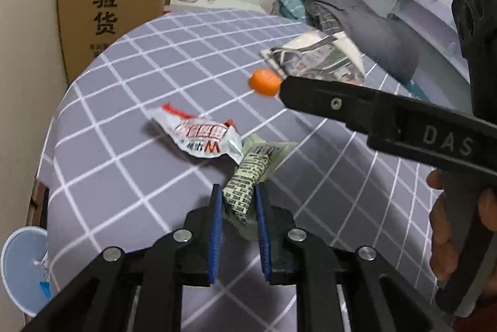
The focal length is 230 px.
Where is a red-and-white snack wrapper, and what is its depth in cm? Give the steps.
Pixel: (199, 137)
Edges: (188, 154), (198, 117)
Span in the image = √((198 - 188)² + (154 - 117)²) = 38 px
Physical span ≈ 2.4 cm
Depth = focal length · physical span / span in the image = 230 · 2.4 / 38 = 14.5 cm
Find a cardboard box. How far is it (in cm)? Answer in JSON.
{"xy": [111, 6], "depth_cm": 69.0}
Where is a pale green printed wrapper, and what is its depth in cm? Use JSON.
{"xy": [248, 178], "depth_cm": 12.5}
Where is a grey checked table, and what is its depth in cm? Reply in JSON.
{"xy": [145, 167], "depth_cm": 13.2}
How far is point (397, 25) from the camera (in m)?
1.17
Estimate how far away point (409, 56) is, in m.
1.17
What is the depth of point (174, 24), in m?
0.27
